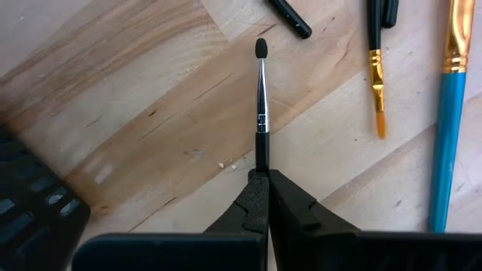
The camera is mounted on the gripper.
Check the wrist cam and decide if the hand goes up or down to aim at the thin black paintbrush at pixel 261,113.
up
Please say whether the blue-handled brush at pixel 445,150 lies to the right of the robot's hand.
yes
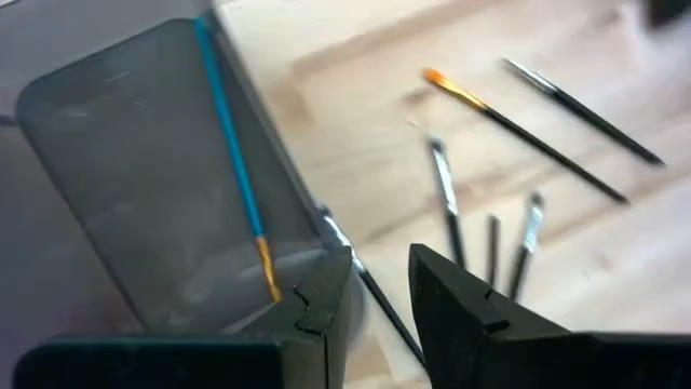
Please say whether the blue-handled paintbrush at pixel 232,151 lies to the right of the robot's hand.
no
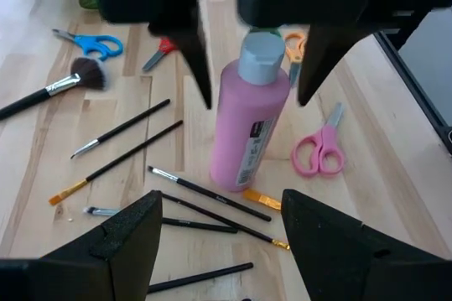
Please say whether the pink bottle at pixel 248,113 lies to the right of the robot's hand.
yes
